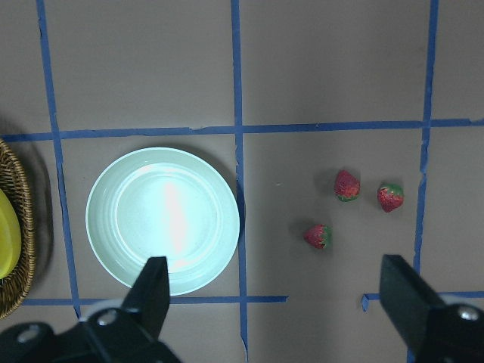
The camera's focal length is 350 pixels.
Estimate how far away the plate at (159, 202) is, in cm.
45.2
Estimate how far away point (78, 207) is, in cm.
47.2
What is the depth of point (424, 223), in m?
0.471
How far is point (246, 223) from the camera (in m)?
0.473
